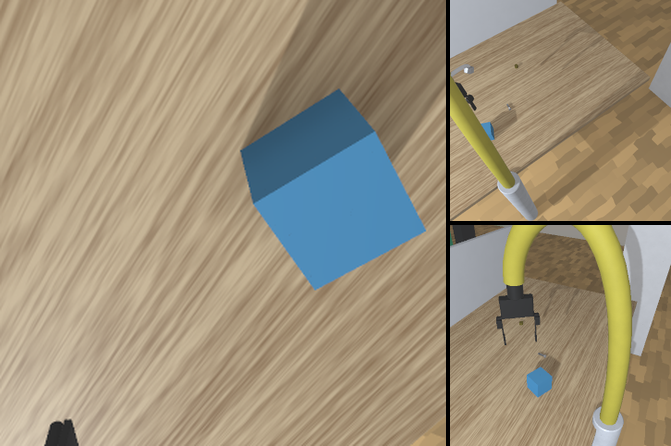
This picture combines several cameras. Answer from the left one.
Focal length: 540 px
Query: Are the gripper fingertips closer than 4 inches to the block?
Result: no
